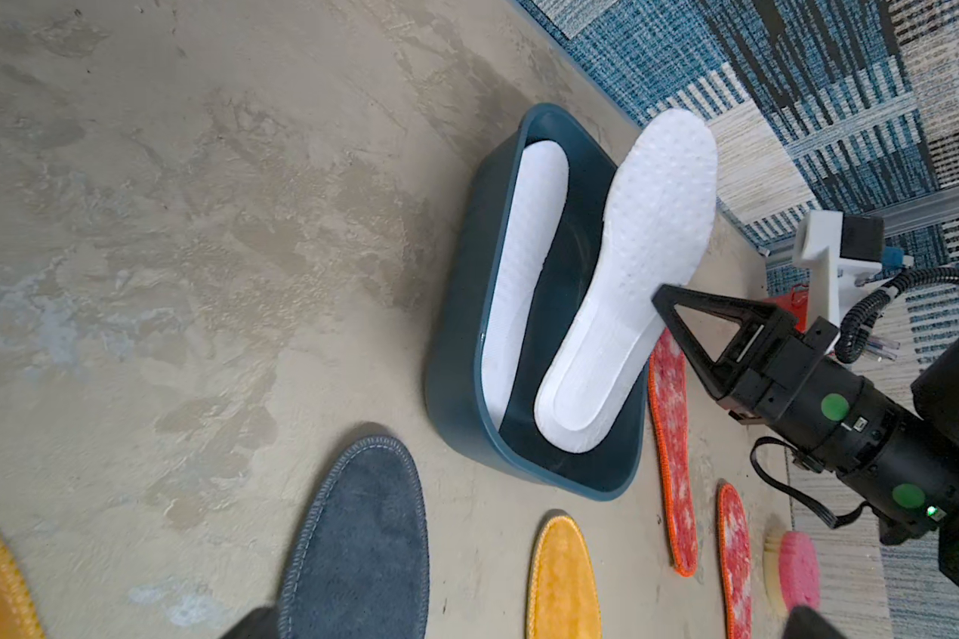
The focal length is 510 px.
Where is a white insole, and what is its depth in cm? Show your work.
Pixel: (661, 191)
Edges: (575, 452), (694, 115)
Span in pixels = √((694 − 575)² + (452 − 115)²) = 357 px
Physical span ≈ 23.8 cm
Distance = focal length × physical span / span in pixels = 510 × 23.8 / 357 = 34.0 cm
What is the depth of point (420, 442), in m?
0.305
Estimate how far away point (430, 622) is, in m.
0.291
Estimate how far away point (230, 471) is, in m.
0.229
